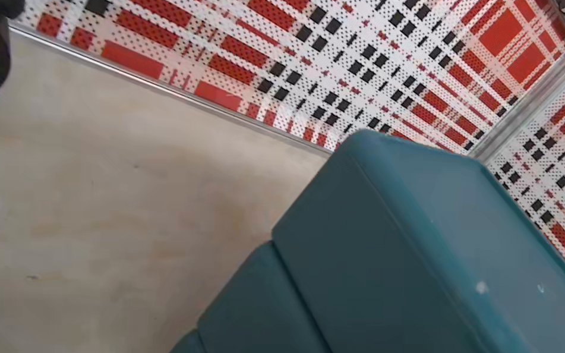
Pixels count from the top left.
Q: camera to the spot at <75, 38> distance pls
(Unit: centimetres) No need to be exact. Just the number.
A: 55
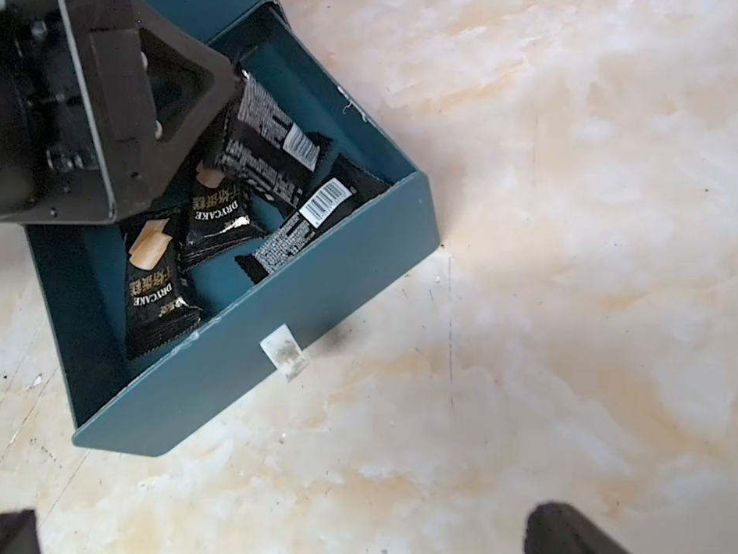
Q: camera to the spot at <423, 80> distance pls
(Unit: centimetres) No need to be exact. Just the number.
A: 33
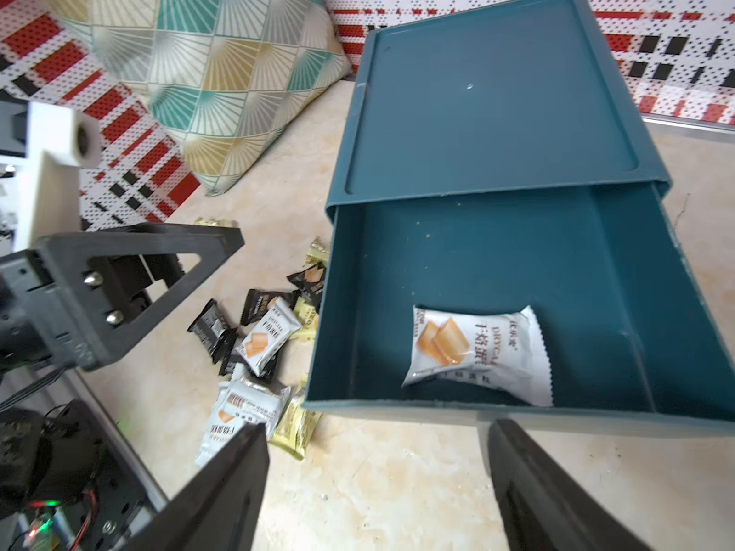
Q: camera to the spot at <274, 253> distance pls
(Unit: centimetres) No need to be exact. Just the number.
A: 50
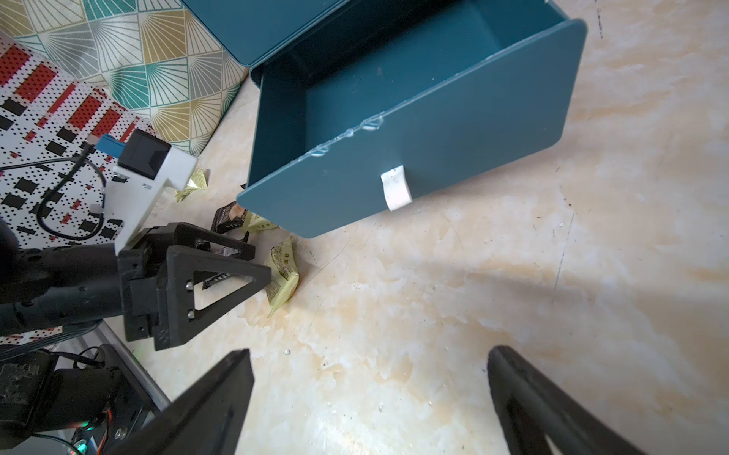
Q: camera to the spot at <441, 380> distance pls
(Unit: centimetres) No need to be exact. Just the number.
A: 19
